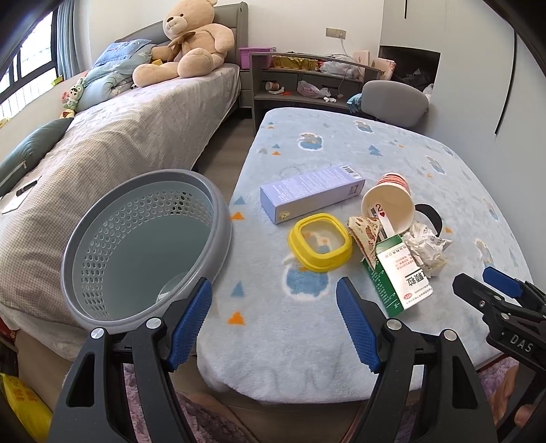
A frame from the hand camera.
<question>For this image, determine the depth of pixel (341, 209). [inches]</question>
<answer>11.2 in</answer>
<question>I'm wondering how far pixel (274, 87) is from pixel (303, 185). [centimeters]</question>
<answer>138.4 cm</answer>
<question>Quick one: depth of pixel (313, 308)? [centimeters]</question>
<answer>19.5 cm</answer>
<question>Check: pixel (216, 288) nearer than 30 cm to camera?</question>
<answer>yes</answer>
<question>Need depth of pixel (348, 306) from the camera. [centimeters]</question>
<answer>9.6 cm</answer>
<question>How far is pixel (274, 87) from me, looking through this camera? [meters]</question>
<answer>1.241 m</answer>
